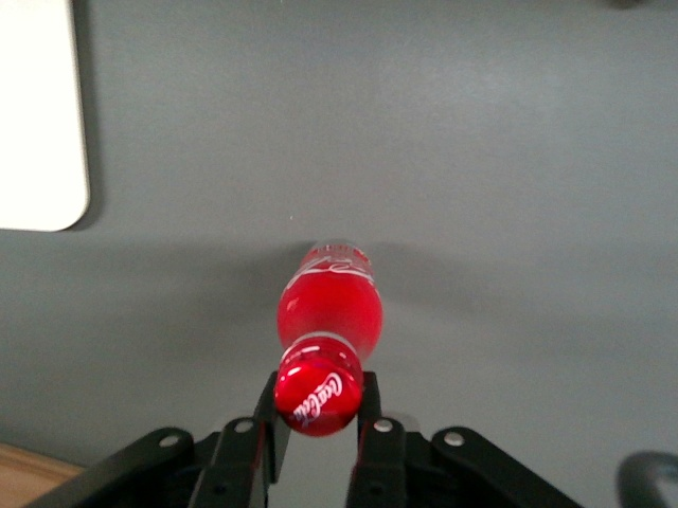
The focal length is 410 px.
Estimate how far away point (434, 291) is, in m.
0.376
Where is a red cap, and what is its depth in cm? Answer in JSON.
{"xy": [319, 386], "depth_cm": 12.2}
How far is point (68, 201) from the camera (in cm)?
35.0
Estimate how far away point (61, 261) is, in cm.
36.6
